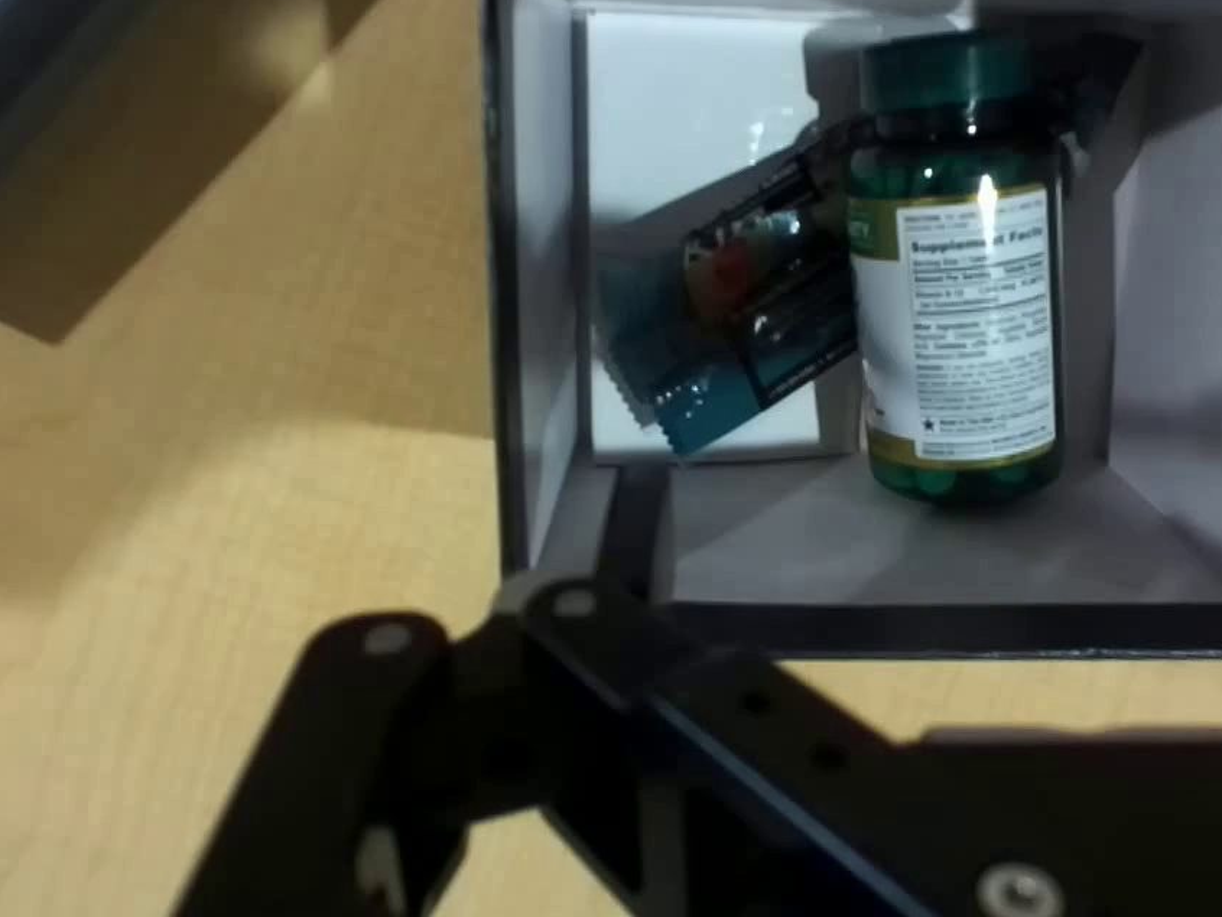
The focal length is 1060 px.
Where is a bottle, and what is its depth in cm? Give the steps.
Pixel: (954, 200)
Edge pixels: (953, 33), (955, 504)
Apparent size = sqrt((955 - 953)**2 + (504 - 33)**2) = 471 px
True size ~ 11.0 cm
Distance from the camera = focal length * true size / apparent size = 1060 * 11.0 / 471 = 24.8 cm
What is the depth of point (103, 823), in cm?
33.1
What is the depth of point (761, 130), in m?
0.273
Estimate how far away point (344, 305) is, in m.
0.288
